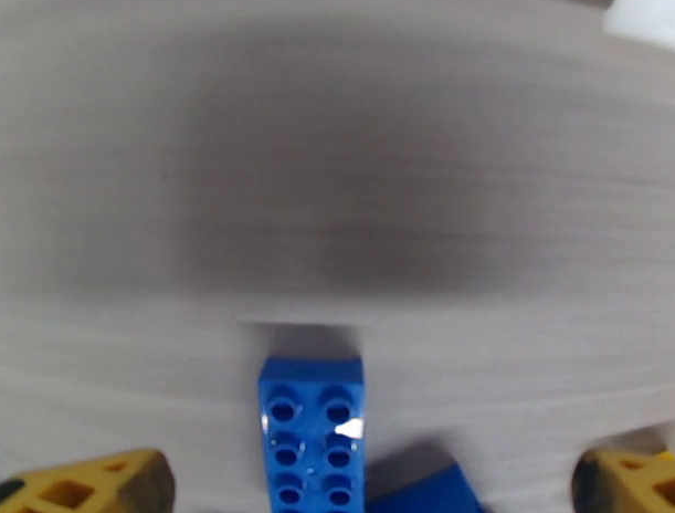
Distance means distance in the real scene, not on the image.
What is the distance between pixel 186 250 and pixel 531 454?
146 millimetres

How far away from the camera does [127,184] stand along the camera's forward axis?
5.54 inches

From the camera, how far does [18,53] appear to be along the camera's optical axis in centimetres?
13.3

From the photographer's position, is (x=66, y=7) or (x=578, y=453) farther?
(x=578, y=453)

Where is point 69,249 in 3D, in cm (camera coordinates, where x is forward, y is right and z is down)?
(14.5, -9.7, -0.3)

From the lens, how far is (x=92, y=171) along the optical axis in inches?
5.52

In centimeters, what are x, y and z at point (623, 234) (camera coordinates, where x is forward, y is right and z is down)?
(14.0, 10.0, -0.8)

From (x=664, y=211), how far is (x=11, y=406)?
281 mm

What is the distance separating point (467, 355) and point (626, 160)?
89mm

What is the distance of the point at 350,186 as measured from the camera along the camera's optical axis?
0.140m

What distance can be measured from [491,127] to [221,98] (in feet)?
0.278

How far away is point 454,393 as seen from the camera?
15.0 cm

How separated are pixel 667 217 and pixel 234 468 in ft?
0.615

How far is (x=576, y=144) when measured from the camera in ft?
0.445

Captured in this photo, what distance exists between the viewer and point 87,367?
0.497 feet

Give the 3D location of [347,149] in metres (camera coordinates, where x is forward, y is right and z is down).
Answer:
(0.138, 0.003, -0.032)

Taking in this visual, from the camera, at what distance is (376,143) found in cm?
13.8

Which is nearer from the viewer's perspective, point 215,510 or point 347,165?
point 347,165

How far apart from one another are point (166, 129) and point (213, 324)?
6.5 centimetres

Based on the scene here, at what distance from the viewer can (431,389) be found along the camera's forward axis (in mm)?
150

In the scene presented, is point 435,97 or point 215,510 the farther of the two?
point 215,510
